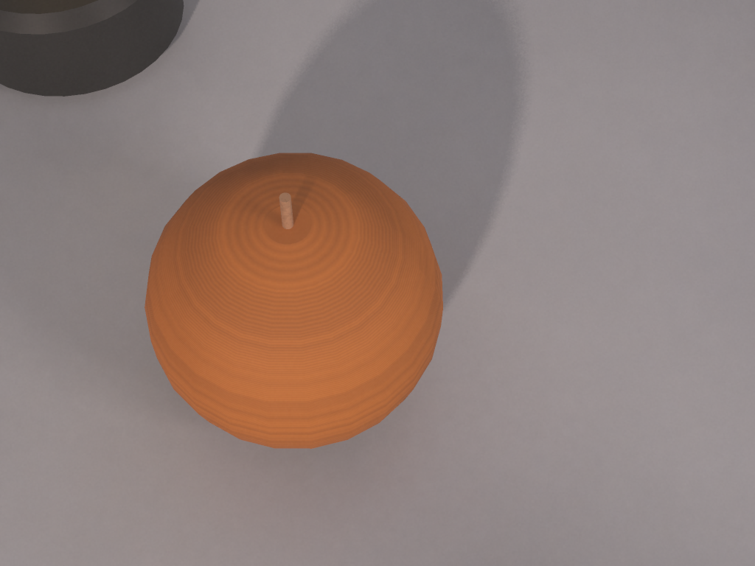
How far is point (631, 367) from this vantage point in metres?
0.299

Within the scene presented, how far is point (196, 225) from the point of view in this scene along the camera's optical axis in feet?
0.812

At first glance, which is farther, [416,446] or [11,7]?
[11,7]

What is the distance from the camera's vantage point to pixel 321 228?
0.794ft

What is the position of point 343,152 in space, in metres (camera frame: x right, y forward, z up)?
(-0.010, 0.335, 0.040)

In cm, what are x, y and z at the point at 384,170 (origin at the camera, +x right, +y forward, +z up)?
(0.2, 33.2, 3.4)

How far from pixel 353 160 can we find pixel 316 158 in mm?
74

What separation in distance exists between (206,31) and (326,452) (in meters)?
0.152

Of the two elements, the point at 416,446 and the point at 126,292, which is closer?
the point at 416,446

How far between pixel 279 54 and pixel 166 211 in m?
0.068

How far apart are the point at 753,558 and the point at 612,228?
0.329 feet

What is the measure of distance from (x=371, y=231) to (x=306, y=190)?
0.057ft

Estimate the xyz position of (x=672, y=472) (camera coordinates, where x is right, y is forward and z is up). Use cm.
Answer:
(7.5, 28.4, -4.9)

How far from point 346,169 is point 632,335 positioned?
0.323ft

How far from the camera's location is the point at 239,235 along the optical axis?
0.242 m

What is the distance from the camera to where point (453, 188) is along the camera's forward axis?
0.329 meters

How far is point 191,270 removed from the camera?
24.3 cm

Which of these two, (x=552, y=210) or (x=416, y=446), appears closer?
(x=416, y=446)

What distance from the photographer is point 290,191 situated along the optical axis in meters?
0.248

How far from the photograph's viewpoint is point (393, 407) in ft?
0.854

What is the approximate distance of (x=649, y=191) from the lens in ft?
1.079
